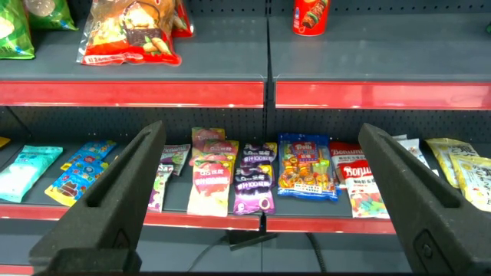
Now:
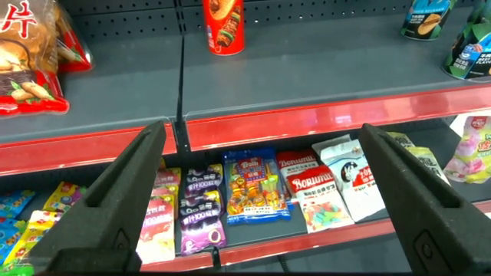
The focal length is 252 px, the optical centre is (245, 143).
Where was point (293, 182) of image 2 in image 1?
[344, 168]
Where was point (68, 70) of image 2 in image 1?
[175, 35]
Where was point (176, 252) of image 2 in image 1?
[229, 211]
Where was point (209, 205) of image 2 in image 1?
[262, 176]
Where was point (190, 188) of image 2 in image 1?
[246, 159]
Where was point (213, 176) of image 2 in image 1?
[268, 153]
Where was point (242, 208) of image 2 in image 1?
[292, 183]
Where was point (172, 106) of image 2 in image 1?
[263, 69]
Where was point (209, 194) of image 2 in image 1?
[263, 167]
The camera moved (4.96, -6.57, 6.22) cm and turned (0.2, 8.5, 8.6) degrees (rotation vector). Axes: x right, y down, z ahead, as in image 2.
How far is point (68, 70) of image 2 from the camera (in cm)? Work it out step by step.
In image 1: (175, 35)
Lens distortion: small
Corrected for the turn = (175, 35) rotated by (-0.2, -8.5, -8.6) degrees = (116, 45)
Parallax in x = 116 - 68 = 48 px
Pixels from centre = 116 - 245 = -129 px
Depth = (focal length * move right - pixels from centre * move ahead) / parallax = (252 * 4.96 - (-129) * 6.22) / 48 = (1249.92 - (-802.38)) / 48 = 2052.3 / 48 = 42.8 cm
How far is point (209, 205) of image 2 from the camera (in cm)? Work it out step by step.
In image 1: (262, 176)
Lens distortion: small
Corrected for the turn = (262, 176) rotated by (-0.2, -8.5, -8.6) degrees = (230, 177)
Parallax in y = 177 - 205 = -28 px
Pixels from centre = 177 - 143 = 34 px
Depth = (focal length * move down - pixels from centre * move ahead) / parallax = (252 * (-6.57) - 34 * 6.22) / (-28) = (-1655.64 - 211.48) / (-28) = -1867.12 / (-28) = 66.7 cm
